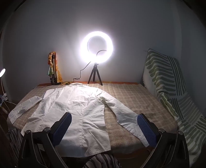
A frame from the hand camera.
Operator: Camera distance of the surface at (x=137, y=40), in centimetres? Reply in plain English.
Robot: The surface at (x=137, y=40) sits 67.2 centimetres from the camera.
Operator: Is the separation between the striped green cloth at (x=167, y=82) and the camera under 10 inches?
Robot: No
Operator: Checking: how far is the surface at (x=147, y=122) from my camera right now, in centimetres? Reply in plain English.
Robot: Measured from the camera, the surface at (x=147, y=122) is 8.4 centimetres away.
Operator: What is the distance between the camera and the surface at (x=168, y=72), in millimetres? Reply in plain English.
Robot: From the viewpoint of this photo, the surface at (x=168, y=72) is 641 millimetres away.
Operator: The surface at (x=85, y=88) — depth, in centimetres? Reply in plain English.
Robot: The surface at (x=85, y=88) appears at a camera distance of 68.3 centimetres.
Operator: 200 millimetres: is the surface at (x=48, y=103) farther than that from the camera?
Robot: Yes
